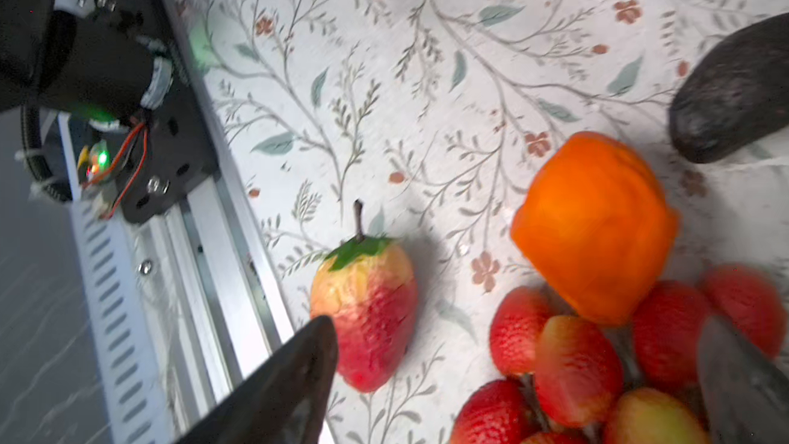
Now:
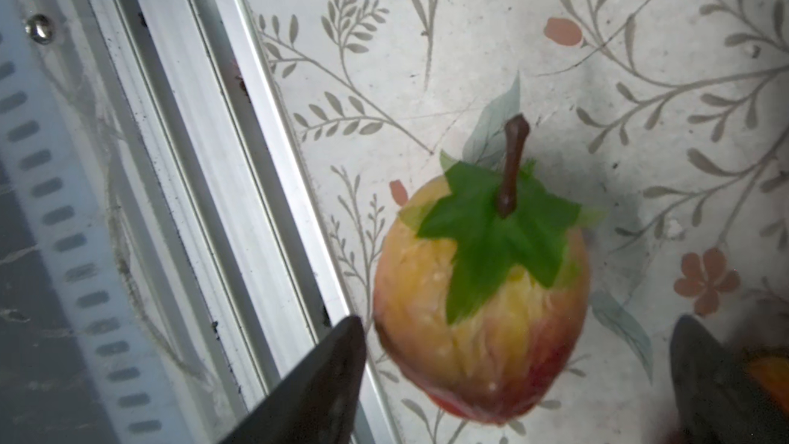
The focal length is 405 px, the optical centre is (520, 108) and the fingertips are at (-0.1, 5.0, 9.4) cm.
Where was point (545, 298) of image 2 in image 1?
[374, 264]
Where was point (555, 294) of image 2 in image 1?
[380, 263]
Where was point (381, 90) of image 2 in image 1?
[320, 235]
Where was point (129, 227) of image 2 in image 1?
[178, 378]
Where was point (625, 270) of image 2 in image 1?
[448, 282]
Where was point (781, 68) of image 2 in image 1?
[482, 161]
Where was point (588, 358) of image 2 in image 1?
[444, 345]
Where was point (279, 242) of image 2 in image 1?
[265, 340]
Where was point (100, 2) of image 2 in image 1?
[179, 245]
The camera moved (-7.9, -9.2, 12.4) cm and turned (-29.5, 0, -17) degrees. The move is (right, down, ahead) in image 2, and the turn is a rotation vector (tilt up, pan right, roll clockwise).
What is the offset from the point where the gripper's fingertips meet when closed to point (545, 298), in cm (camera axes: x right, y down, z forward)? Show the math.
Same point in image 1: (374, 264)
Lens distortion: small
With the camera's turn undone = (374, 264) rotated by (29.5, 0, 17) degrees = (371, 3)
Shift in y = 3 - 298 = -295 px
Pixels from centre = 3 - 108 = -105 px
Depth = (focal length · move down - pixels from centre · move ahead) / shift = (405 · (-9.2) - (-105) · 12.4) / (-295) = (-3726 - (-1302)) / (-295) = -2424 / (-295) = 8.2 cm
Right of the camera ≈ 0.5 cm
Down from the camera ≈ 3.6 cm
From the fingertips = (right, down, depth) - fingertips = (0.5, 3.6, 8.2) - (-0.1, 5.0, 9.4) = (0.6, -1.4, -1.2) cm
Between the fingers? no
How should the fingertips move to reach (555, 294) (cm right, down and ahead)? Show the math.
Same point in image 1: (380, 263)
Lens distortion: small
With the camera's turn undone = (380, 263) rotated by (29.5, 0, 17) degrees = (377, 4)
Shift in y = 4 - 294 = -290 px
Pixels from centre = 4 - 108 = -104 px
Depth = (focal length · move down - pixels from centre · move ahead) / shift = (405 · (-9.2) - (-104) · 12.4) / (-290) = (-3726 - (-1289.6)) / (-290) = -2436.4 / (-290) = 8.4 cm
Right of the camera ≈ 0.7 cm
Down from the camera ≈ 3.6 cm
From the fingertips = (right, down, depth) - fingertips = (0.7, 3.6, 8.4) - (-0.1, 5.0, 9.4) = (0.8, -1.4, -1.0) cm
Between the fingers? maybe
